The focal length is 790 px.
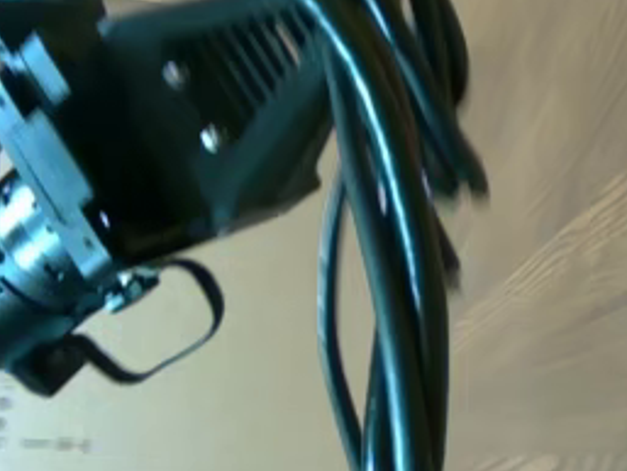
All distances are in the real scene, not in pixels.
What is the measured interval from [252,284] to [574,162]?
537 mm

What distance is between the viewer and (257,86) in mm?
235

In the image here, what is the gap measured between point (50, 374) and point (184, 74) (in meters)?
0.147

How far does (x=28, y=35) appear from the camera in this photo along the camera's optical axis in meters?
0.255

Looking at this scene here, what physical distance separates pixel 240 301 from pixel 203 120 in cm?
77.3

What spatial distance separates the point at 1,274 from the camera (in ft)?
0.911

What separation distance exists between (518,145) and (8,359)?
0.512 metres

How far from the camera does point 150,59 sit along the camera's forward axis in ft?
0.764

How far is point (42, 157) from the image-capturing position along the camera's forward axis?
0.751 feet

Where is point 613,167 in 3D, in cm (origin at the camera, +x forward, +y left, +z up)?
(46.4, -18.3, 4.2)

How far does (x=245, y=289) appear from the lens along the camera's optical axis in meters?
1.000

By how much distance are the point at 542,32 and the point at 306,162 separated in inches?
18.56

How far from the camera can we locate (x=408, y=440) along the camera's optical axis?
0.280ft

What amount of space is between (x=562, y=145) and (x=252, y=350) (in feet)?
1.716

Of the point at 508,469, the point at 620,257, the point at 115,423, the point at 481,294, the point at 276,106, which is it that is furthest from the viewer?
the point at 115,423

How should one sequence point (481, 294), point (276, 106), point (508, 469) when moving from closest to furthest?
1. point (276, 106)
2. point (508, 469)
3. point (481, 294)

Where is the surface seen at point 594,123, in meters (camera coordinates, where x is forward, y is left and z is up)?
(0.507, -0.186, 0.075)

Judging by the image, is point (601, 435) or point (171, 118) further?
point (601, 435)

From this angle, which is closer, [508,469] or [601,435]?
[601,435]

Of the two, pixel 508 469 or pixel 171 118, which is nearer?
pixel 171 118

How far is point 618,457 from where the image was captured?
0.420 metres

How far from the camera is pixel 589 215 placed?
19.63 inches

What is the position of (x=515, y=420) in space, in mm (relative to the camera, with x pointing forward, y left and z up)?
(639, -169, -155)
